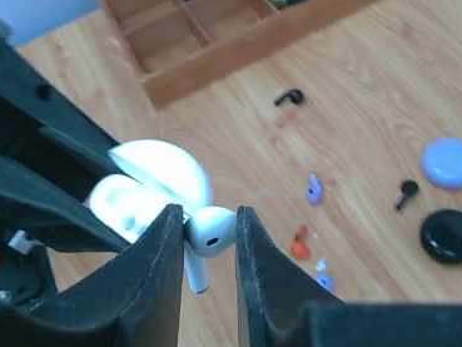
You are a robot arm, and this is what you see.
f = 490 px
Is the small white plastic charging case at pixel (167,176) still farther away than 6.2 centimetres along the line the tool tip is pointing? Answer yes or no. no
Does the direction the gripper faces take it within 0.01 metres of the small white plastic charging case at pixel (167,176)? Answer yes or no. no
